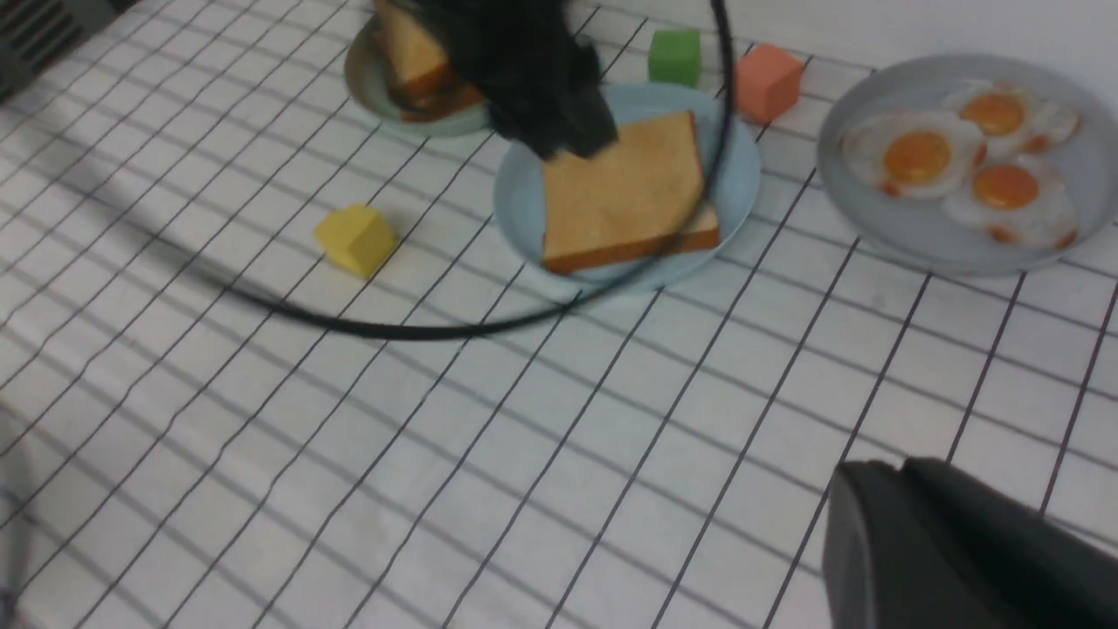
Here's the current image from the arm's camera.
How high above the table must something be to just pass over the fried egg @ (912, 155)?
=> approximately 15 millimetres
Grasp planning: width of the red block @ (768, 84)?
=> approximately 47 millimetres
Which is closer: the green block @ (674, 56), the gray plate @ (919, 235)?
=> the gray plate
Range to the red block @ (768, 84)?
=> approximately 557 millimetres
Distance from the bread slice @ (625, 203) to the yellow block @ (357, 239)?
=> approximately 186 millimetres
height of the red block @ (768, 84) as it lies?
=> approximately 36 millimetres
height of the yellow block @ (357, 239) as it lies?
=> approximately 36 millimetres
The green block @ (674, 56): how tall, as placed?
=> approximately 37 millimetres
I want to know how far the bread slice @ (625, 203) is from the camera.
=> approximately 531 millimetres
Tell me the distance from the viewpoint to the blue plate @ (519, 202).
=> approximately 573 millimetres
